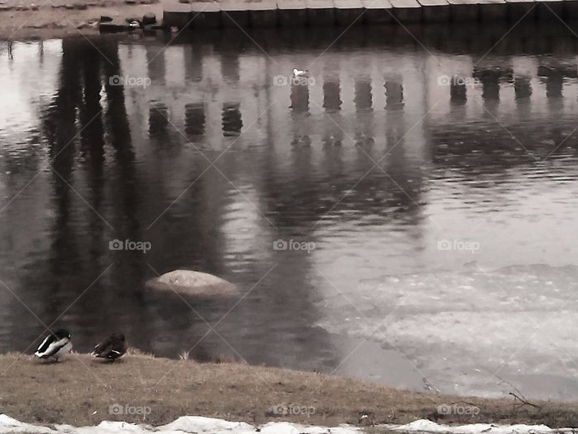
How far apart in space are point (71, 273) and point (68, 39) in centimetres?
2202

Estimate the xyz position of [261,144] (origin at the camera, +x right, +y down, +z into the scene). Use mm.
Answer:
(-630, -1664, 25808)

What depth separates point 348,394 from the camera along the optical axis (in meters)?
11.7

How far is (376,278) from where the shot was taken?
58.1ft

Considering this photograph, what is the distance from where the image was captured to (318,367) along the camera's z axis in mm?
14293

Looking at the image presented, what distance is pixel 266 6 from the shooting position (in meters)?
40.2

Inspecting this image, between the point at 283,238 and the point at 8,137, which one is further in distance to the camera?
the point at 8,137

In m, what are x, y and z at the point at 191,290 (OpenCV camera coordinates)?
(-1.49, 1.13, 17.25)

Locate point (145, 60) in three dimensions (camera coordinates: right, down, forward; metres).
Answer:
(-4.45, -4.85, 34.93)

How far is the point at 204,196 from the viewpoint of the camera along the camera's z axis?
22048 millimetres

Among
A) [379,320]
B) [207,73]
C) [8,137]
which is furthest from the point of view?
[207,73]

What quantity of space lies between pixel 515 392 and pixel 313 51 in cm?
2341

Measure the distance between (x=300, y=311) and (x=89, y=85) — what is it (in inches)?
677

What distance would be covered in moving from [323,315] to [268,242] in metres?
3.40

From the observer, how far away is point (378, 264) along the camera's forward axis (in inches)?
720

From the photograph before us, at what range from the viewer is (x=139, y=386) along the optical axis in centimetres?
1177

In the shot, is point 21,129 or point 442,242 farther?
point 21,129

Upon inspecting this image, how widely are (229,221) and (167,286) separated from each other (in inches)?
130

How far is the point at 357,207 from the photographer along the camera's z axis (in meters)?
21.1

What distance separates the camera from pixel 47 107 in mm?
29551

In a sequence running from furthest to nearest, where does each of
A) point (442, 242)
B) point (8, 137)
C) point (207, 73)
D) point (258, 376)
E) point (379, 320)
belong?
point (207, 73) → point (8, 137) → point (442, 242) → point (379, 320) → point (258, 376)

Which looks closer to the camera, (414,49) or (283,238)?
(283,238)

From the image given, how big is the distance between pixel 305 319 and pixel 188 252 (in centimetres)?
363
